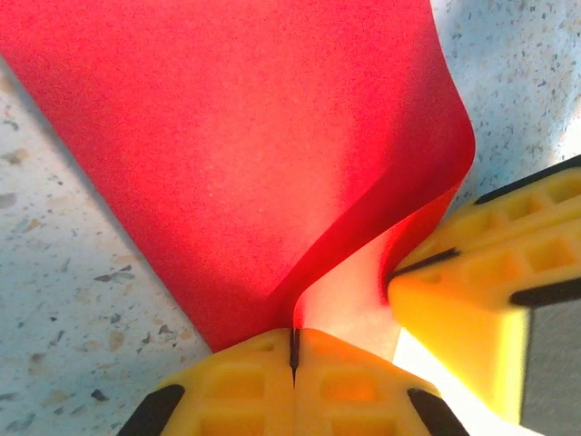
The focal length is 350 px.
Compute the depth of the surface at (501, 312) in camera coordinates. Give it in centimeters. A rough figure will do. 7 cm
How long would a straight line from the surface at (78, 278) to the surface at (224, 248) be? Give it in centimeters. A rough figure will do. 3 cm
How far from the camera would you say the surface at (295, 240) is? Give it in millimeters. 88 mm
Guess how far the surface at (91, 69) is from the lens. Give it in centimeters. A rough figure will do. 6 cm
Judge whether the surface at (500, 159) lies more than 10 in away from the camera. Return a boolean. false
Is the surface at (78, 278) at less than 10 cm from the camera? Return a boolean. true
